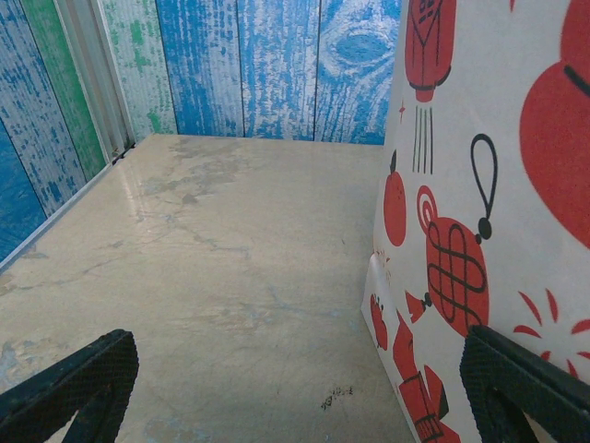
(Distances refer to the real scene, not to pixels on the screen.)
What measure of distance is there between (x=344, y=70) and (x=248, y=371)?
0.362 m

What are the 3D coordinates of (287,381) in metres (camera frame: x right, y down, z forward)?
(-0.005, 0.092, 0.208)

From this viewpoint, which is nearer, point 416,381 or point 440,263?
point 440,263

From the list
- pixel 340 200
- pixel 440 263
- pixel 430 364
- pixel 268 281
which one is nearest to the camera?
pixel 440 263

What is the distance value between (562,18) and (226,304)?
0.233 meters

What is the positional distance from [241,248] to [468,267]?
220mm

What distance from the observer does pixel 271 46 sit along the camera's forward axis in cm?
42.7

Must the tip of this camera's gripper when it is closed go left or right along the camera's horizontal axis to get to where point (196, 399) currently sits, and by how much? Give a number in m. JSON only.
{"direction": "left", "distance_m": 0.056}

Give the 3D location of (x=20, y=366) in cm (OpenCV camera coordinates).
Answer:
(-16.5, 8.6, 21.3)

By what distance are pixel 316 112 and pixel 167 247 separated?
26.9 cm

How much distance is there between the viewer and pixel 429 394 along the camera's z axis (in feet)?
0.476

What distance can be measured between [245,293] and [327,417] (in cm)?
10.3

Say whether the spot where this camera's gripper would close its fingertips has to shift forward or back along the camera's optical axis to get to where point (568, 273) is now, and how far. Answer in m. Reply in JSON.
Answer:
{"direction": "back", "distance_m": 0.027}

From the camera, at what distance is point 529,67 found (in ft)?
0.231

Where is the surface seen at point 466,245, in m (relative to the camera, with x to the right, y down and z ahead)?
(0.049, 0.007, 0.102)

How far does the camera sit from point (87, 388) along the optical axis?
0.075 meters

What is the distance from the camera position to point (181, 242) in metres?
0.306

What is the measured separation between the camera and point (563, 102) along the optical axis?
0.064 metres

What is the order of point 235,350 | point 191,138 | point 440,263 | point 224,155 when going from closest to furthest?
point 440,263 → point 235,350 → point 224,155 → point 191,138

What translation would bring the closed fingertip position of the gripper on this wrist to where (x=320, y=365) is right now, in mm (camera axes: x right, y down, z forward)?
(14, 53, 121)

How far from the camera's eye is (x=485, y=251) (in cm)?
9.4

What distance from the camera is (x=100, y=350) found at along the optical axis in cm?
8.0

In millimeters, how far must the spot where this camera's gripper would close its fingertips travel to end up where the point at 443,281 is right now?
55

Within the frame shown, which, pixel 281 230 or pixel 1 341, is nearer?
pixel 1 341

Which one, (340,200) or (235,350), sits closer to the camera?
(235,350)

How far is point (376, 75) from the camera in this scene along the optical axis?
17.09 inches

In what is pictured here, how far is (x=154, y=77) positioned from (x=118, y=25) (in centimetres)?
6.8
